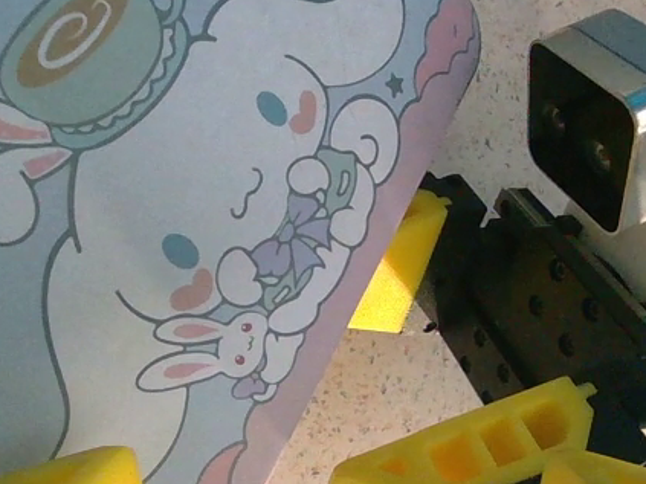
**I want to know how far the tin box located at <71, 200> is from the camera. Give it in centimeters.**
9.7 cm

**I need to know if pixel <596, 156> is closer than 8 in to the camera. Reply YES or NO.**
YES

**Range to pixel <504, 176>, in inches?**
11.9 in

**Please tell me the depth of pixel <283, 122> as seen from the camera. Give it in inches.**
4.8 in

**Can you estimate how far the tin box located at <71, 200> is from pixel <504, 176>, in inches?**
9.7 in

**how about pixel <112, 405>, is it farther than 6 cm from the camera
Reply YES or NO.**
YES

